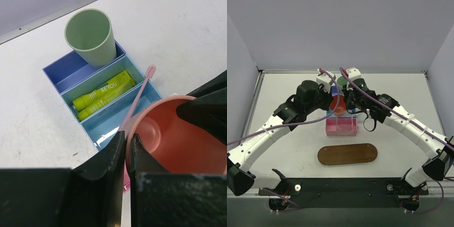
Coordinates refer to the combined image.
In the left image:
What's the depth of the pink toothbrush @ x=139, y=91 in this frame (millimetres)? Number only. Answer: 388
How wide must the gripper open to fit around the mint-green cup @ x=89, y=35 (millimetres)? Number only. Answer: 86
For this image, determine the depth of the mint-green cup @ x=89, y=35. Give it in millimetres. Number only. Answer: 391
Tell me how far into the scene the blue bin @ x=65, y=73 sits, measured from the camera. Give it in millimetres. Number only. Answer: 444
